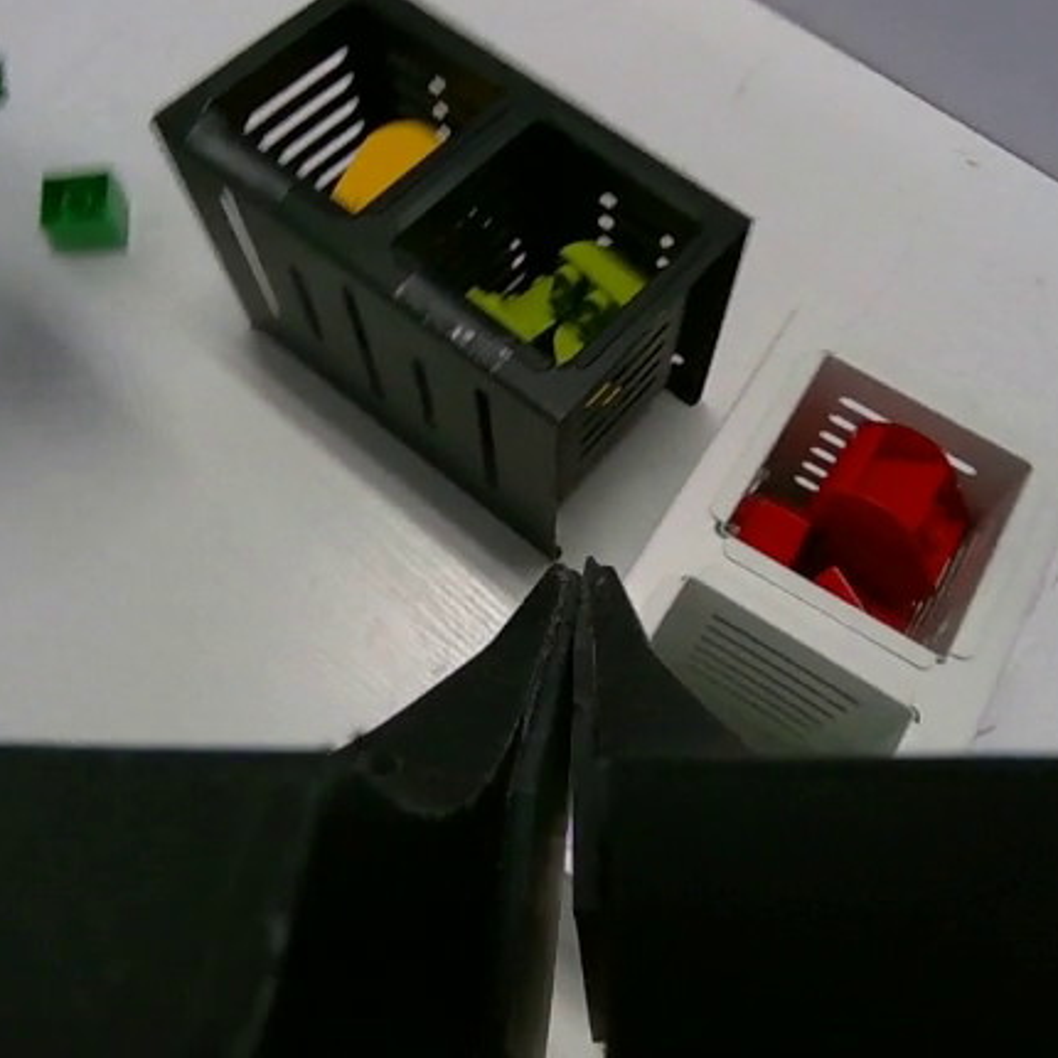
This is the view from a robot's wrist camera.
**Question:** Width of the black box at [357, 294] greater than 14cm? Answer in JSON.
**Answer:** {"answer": true}

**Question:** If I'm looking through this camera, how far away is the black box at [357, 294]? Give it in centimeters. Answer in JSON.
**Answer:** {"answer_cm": 32.8}

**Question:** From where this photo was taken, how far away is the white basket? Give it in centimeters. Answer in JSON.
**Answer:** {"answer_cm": 28.8}

